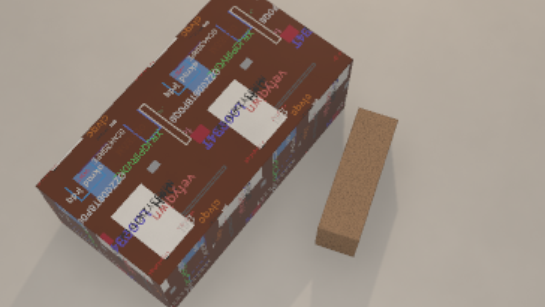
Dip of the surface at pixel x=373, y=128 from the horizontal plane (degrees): 0 deg
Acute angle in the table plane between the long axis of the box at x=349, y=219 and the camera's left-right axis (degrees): 71 deg
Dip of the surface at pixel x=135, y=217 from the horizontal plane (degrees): 0 deg
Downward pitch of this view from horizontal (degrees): 68 deg
